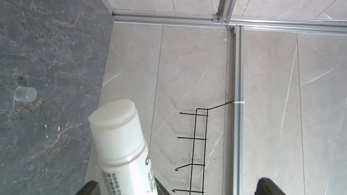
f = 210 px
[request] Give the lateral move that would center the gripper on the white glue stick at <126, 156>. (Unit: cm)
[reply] Left: 2.4 cm
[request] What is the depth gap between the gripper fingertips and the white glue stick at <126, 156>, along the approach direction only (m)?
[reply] 0.011 m
